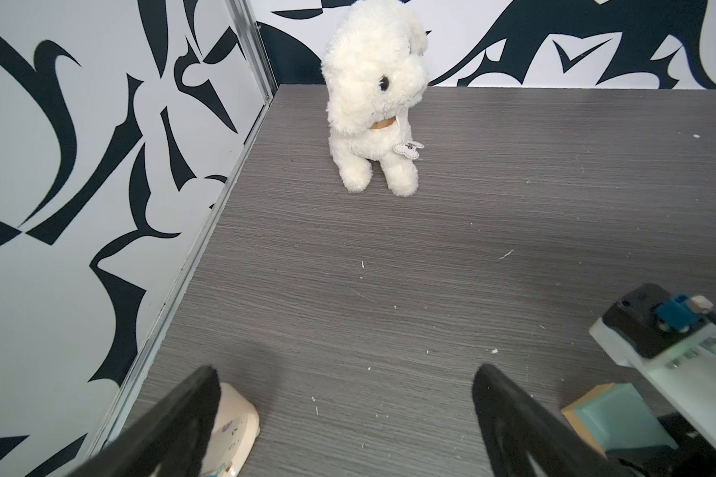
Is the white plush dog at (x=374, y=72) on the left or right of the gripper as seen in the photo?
right
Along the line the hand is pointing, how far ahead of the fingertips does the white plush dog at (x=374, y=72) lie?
240mm
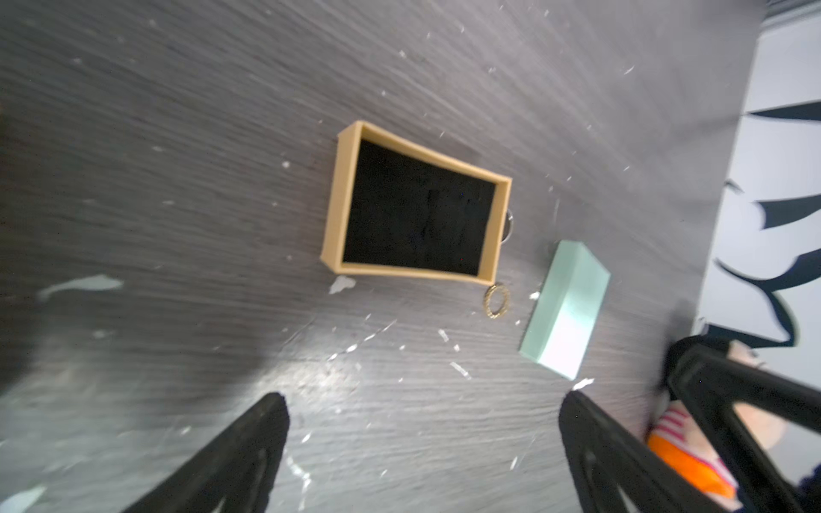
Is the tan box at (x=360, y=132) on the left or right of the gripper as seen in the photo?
left
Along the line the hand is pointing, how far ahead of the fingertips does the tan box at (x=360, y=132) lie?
50mm
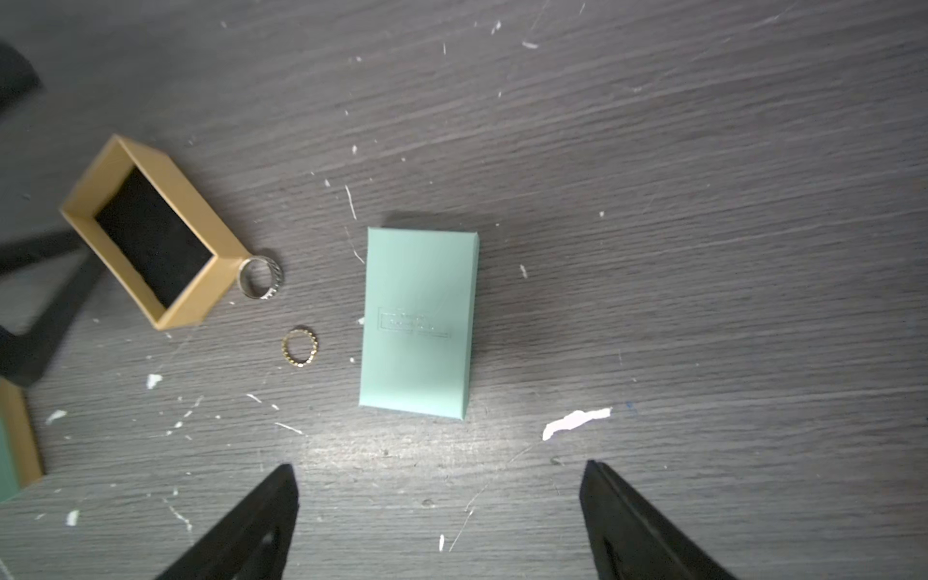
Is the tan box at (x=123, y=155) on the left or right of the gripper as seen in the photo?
left
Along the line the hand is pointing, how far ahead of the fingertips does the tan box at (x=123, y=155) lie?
119mm
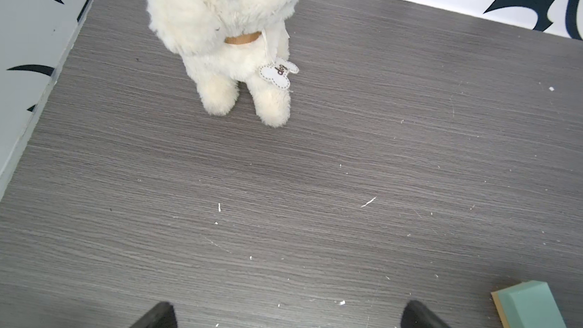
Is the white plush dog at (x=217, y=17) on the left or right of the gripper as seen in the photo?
left
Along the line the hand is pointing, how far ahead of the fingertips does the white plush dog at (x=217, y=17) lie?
137mm
